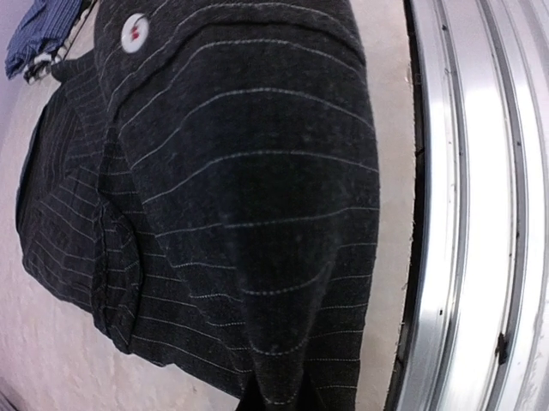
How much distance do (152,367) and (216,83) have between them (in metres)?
0.18

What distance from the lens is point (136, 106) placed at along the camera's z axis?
0.10 metres

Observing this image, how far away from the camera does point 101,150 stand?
0.20 metres

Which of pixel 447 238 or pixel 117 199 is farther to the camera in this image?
pixel 117 199

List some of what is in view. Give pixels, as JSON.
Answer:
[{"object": "pinstriped fabric", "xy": [241, 170]}]

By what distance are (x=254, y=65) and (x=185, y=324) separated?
13.8 centimetres

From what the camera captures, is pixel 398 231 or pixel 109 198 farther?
pixel 109 198

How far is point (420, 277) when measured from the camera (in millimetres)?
120

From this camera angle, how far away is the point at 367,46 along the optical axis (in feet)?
0.49

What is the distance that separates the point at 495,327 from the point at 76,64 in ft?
1.36

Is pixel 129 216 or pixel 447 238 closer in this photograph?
pixel 447 238

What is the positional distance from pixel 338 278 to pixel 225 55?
84 mm

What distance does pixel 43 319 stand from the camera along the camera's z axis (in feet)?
0.82

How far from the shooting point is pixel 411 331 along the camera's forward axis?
11.7 cm

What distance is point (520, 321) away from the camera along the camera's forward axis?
9.5cm

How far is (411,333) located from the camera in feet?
0.38

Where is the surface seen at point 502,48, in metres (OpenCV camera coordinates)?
(0.121, -0.084, 0.114)

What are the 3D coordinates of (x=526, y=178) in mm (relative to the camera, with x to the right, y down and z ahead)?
(113, -12, 104)
